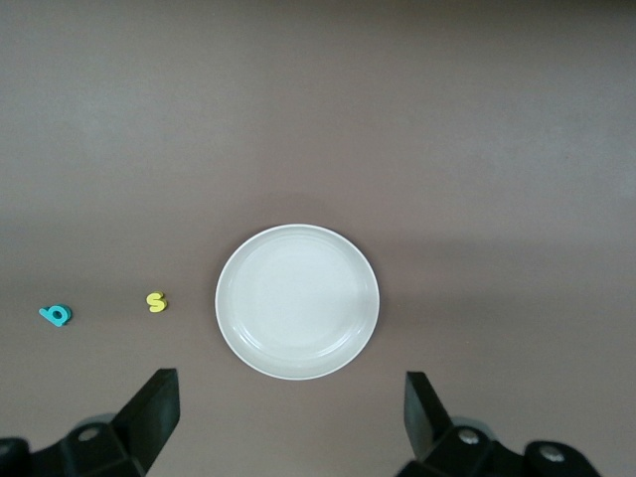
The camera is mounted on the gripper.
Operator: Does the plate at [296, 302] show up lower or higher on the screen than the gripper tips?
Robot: Higher.
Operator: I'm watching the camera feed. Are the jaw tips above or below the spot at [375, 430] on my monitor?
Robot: Above.
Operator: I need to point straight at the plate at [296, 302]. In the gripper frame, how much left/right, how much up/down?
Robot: Left: 1.6 cm / down: 5.6 cm.
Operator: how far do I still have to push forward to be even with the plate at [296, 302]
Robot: Approximately 31.7 cm.
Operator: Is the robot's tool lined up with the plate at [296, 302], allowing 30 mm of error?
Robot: No.
